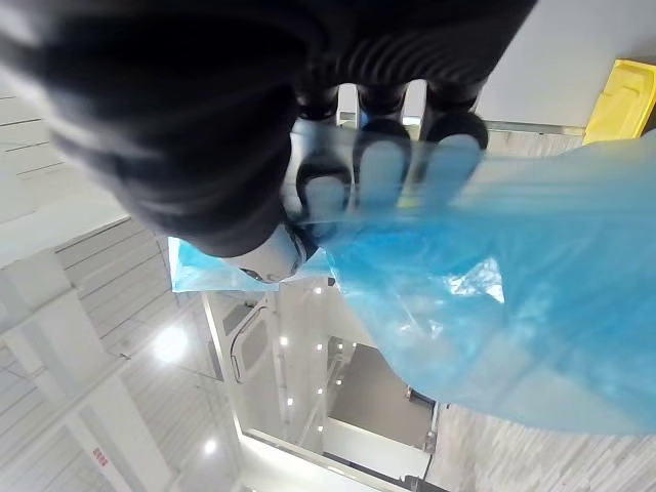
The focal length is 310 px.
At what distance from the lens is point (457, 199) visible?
89mm

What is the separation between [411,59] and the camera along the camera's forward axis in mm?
61

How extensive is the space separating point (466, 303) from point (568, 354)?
29mm

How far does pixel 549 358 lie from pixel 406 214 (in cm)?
5.7

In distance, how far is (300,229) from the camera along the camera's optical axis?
9.3 cm

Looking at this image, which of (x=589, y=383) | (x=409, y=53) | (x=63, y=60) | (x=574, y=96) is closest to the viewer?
(x=63, y=60)

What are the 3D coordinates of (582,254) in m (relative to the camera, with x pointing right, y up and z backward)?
(0.071, 0.001, -0.083)

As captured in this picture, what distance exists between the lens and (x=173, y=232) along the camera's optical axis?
0.207 ft

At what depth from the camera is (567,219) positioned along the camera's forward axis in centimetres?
8.6

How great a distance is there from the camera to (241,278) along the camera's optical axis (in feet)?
0.372

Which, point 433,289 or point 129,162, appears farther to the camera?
point 433,289

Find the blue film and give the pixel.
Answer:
(513, 288)

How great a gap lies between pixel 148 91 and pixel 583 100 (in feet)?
5.278

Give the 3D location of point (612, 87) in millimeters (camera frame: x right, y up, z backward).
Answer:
(1073, 620, -1111)

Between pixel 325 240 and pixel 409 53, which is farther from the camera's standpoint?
pixel 325 240

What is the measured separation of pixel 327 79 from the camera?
0.063 meters

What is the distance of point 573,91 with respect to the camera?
1.149m

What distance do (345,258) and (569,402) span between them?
76mm
